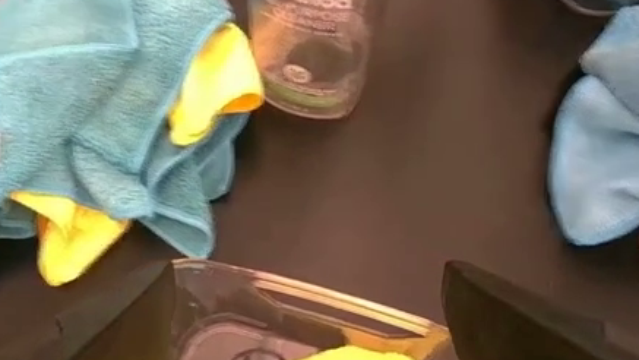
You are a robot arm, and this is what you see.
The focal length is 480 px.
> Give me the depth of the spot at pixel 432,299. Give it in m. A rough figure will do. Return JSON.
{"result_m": 0.29}
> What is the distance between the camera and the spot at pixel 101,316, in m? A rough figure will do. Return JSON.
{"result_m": 0.07}
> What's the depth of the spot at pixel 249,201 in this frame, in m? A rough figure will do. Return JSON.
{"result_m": 0.31}
